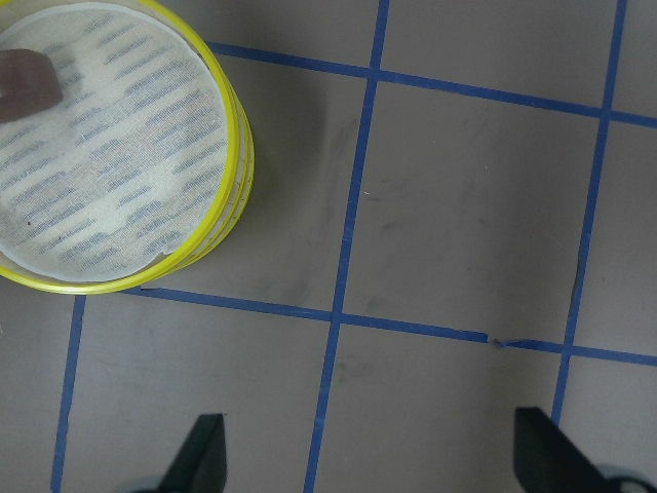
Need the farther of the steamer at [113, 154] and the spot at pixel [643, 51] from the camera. the spot at pixel [643, 51]
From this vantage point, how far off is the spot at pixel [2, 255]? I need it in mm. 341 millimeters
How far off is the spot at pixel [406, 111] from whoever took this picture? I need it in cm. 46.0 centimeters
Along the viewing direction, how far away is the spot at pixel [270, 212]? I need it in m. 0.457 meters
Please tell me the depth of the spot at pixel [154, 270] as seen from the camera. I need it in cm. 32.8 centimeters
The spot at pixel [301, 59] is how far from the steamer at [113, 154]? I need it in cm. 19.6 centimeters
